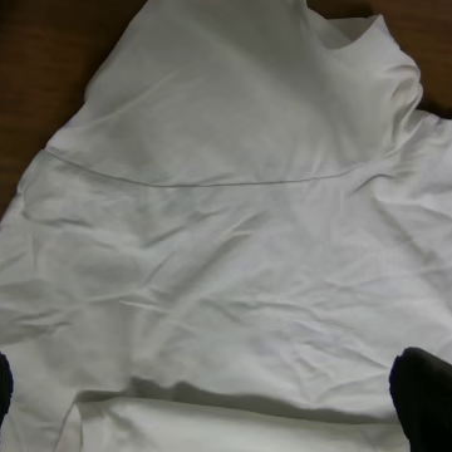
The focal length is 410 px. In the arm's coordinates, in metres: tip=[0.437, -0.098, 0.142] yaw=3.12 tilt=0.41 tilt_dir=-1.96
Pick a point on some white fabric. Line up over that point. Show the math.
White fabric: pixel (268, 227)
Going straight down, the gripper lands at: (161, 264)
Gap right in the picture ≈ 0.065 m
Gap up in the picture ≈ 0.022 m
Picture right, in the arm's axes = (cos(yaw), sin(yaw)) = (cos(3.12), sin(3.12)) = (-1.000, 0.022)
Picture up, in the arm's axes = (-sin(yaw), cos(yaw)) = (-0.022, -1.000)
Move = gap right · picture right + gap up · picture up = 0.065 · (-1.000, 0.022) + 0.022 · (-0.022, -1.000) = (-0.065, -0.021) m
Target = tip + move = (0.437, -0.098) + (-0.065, -0.021) = (0.372, -0.119) m
Distance to move = √((-0.065)² + (-0.021)²) = 0.068 m
Lined up already (within 0.02 m)? 0.068 ≥ 0.02, so no
